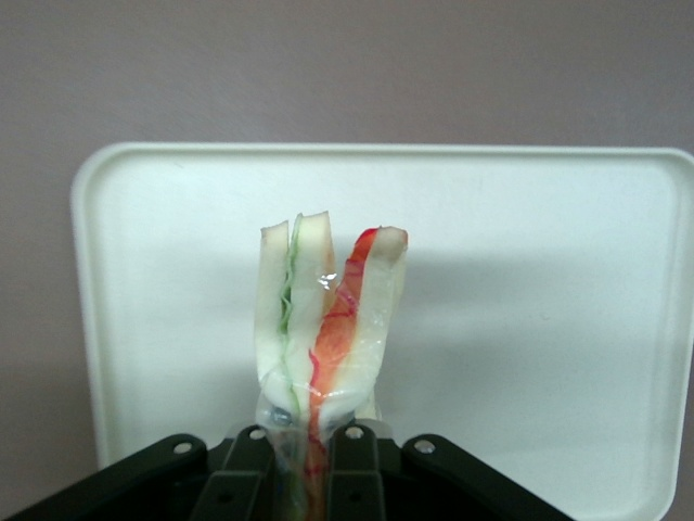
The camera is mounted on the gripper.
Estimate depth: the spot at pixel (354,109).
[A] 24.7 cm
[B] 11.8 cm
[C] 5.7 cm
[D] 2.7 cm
[A]
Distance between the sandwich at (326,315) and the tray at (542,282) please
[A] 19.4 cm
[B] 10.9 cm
[A]
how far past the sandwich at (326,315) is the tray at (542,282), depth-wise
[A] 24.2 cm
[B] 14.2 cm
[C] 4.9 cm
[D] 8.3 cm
[B]
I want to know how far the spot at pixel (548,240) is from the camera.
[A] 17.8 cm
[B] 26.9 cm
[B]
